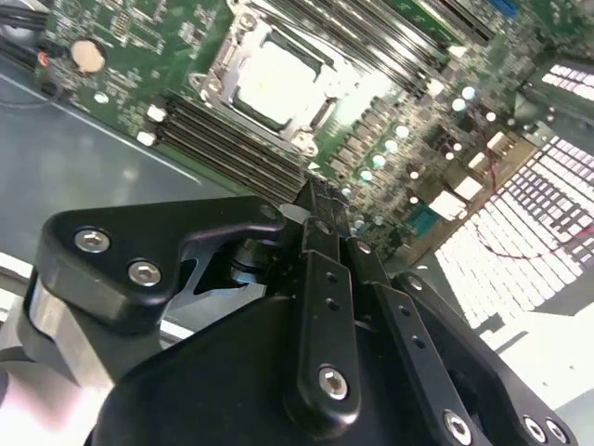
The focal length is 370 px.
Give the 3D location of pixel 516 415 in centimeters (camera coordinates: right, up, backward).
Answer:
(4.7, -4.1, -7.7)

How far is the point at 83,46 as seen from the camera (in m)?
0.23

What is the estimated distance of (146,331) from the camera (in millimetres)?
70

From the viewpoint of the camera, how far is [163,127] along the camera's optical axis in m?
0.26

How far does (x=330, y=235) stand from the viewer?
0.12 metres

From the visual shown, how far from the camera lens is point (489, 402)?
0.08m

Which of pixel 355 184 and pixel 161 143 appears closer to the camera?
pixel 161 143

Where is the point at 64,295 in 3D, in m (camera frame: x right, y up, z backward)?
(-0.043, -0.014, -0.067)

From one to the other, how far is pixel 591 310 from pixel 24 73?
363mm

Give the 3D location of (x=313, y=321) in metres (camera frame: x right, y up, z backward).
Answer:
(0.004, -0.020, -0.074)

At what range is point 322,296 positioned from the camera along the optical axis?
0.08 metres

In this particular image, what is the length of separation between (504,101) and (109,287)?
28.0 centimetres

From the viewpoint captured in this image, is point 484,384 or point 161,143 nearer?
point 484,384

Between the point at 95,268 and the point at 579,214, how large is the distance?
22.8cm

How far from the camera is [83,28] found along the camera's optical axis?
23.3 centimetres

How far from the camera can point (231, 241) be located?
0.10 meters

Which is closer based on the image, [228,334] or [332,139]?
[228,334]

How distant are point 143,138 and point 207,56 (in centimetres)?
7.1

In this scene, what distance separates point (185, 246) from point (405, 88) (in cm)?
21.6

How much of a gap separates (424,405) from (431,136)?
0.24 m

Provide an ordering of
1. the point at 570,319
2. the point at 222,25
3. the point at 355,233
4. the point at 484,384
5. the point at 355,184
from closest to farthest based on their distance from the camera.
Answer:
the point at 484,384, the point at 570,319, the point at 222,25, the point at 355,184, the point at 355,233

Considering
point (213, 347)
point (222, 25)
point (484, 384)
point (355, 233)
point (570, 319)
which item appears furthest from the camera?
point (355, 233)

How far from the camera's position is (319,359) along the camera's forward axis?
6.6 cm
